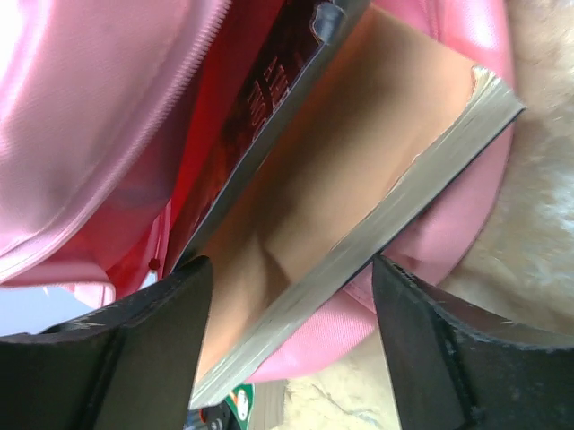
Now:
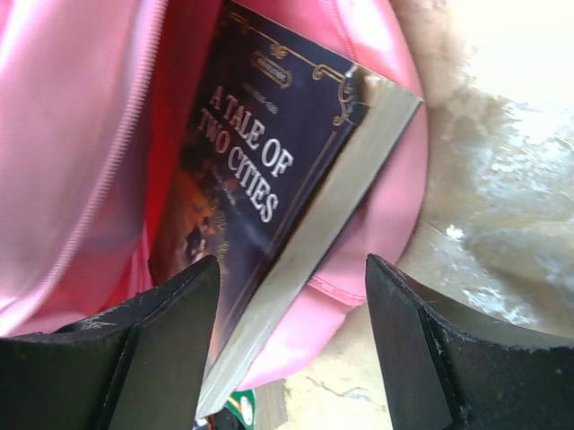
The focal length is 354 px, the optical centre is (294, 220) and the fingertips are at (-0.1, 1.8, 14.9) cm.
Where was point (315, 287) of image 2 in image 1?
[347, 292]
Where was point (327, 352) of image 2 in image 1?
[342, 364]
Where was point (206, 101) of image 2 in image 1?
[261, 73]
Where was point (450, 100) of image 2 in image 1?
[550, 117]
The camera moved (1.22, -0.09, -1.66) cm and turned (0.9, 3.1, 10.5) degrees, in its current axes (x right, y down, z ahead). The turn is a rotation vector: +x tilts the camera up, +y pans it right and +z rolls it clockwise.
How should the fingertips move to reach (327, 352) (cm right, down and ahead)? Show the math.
Match in image 1: (342, 364)
Lens distortion: small
Corrected for the turn = (342, 364) rotated by (-0.9, -3.1, -10.5) degrees = (349, 360)
Parallax in x = 349 - 327 = 22 px
Pixels from centre = 349 - 294 = 55 px
Depth = (focal length · move right - pixels from centre · move ahead) / parallax = (354 · 1.22 - 55 · (-1.66)) / 22 = (431.88 - (-91.3)) / 22 = 523.18 / 22 = 23.8 cm
Right of the camera = (x - centre x) · depth / focal length = (327 - 294) · 23.8 / 354 = 2.2 cm
Down from the camera = (y - centre y) · depth / focal length = (352 - 220) · 23.8 / 354 = 8.9 cm
Offset = (right, down, depth) - fingertips = (2.2, 8.9, 23.8) - (-0.1, 1.8, 14.9) = (2.3, 7.1, 8.9) cm
Would the fingertips close on that exact spot? no
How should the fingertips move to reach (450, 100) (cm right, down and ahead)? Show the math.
Match in image 1: (550, 117)
Lens distortion: small
Corrected for the turn = (550, 117) rotated by (-0.9, -3.1, -10.5) degrees = (499, 85)
Parallax in x = 499 - 450 = 49 px
Pixels from centre = 499 - 294 = 205 px
Depth = (focal length · move right - pixels from centre · move ahead) / parallax = (354 · 1.22 - 205 · (-1.66)) / 49 = (431.88 - (-340.3)) / 49 = 772.18 / 49 = 15.8 cm
Right of the camera = (x - centre x) · depth / focal length = (450 - 294) · 15.8 / 354 = 7.0 cm
Down from the camera = (y - centre y) · depth / focal length = (100 - 220) · 15.8 / 354 = -5.4 cm
Offset = (right, down, depth) - fingertips = (7.0, -5.4, 15.8) - (-0.1, 1.8, 14.9) = (7.1, -7.2, 0.9) cm
Would the fingertips close on that exact spot? no
